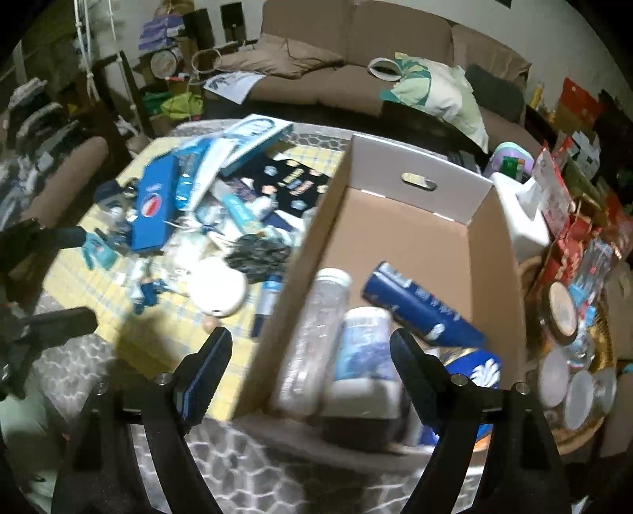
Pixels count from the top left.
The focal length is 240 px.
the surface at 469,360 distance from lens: 17 cm.
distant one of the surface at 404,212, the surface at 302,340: The surface at 404,212.
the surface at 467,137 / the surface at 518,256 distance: 73 cm.
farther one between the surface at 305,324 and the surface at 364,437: The surface at 305,324.
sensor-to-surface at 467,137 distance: 75 cm.
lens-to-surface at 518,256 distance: 31 cm.
